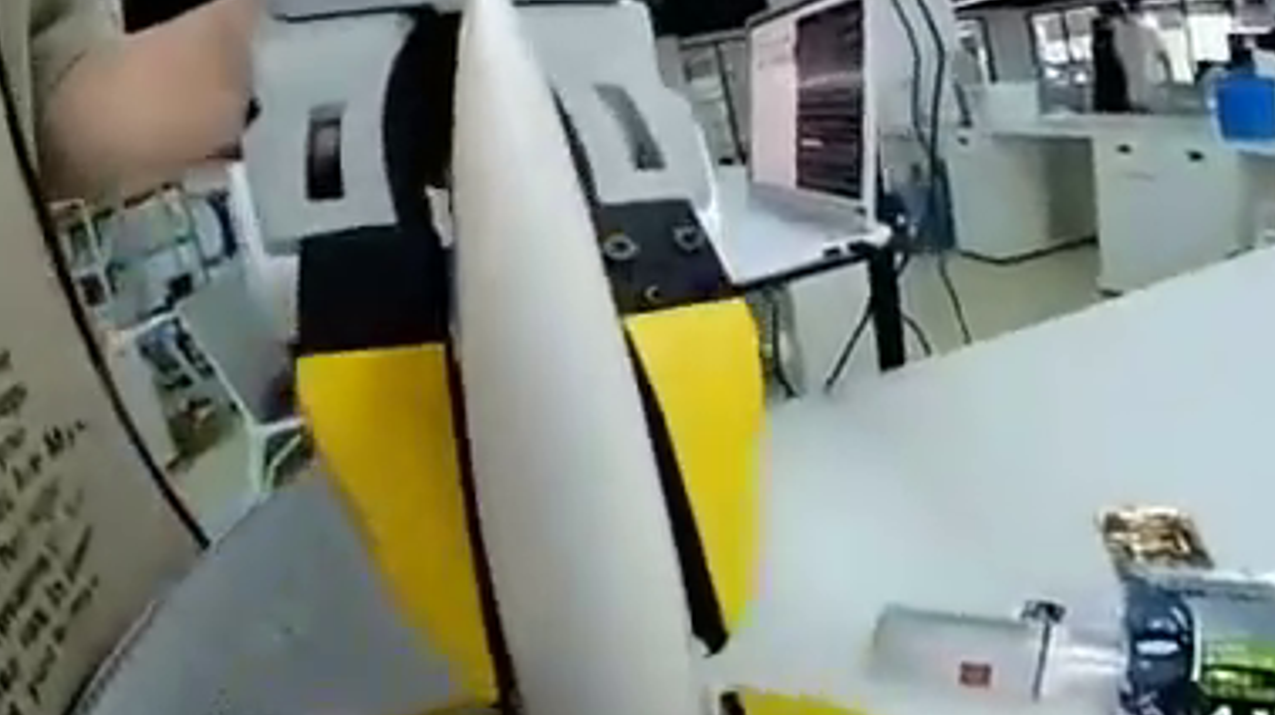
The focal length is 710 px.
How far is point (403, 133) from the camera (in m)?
0.12
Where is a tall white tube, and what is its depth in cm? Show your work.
Location: (618, 706)
Edges: (479, 519), (656, 479)
Apparent size = √((656 - 479)² + (519 - 479)²) = 181 px
True size ≈ 2.0 cm
Depth = focal length · true size / apparent size = 710 · 2.0 / 181 = 7.8 cm
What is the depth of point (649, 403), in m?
0.10
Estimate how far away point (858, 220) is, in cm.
62.2
